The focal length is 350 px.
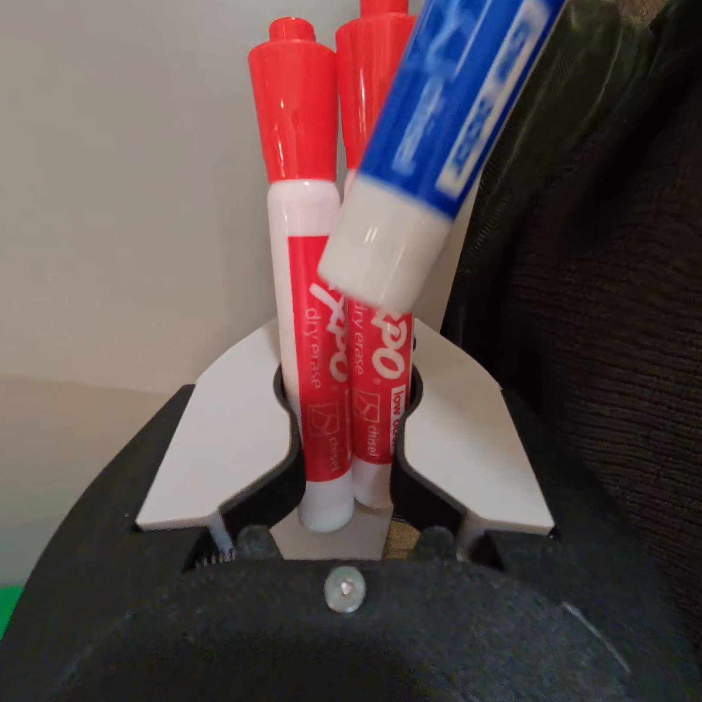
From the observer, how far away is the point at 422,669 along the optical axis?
1.69 inches

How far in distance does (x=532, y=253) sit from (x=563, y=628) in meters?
0.184

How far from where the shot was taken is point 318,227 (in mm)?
76

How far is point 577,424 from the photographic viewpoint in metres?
0.172

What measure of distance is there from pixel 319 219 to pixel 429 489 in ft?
0.196

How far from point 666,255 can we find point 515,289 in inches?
2.42

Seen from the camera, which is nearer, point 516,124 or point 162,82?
point 162,82

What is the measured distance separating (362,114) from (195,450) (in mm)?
76

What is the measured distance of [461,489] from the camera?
0.068 meters

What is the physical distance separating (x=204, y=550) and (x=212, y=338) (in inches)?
3.83

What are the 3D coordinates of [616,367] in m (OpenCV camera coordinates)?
(0.122, 0.007, 0.162)

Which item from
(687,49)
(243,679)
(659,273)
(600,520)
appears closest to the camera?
(243,679)

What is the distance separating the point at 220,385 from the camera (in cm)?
9.4

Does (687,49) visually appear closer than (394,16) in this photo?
No

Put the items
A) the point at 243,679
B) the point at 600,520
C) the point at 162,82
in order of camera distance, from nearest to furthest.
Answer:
the point at 243,679
the point at 600,520
the point at 162,82

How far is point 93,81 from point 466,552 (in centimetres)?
17.8

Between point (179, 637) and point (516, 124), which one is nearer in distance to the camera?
point (179, 637)

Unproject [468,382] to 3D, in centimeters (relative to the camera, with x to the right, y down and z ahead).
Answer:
(3.2, 0.8, 9.5)

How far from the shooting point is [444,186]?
45mm

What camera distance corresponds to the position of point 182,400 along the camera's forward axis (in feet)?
0.290

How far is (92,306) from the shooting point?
0.433 ft

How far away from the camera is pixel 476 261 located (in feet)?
0.645

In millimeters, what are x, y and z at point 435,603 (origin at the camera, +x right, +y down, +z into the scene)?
(12, 35, 49)
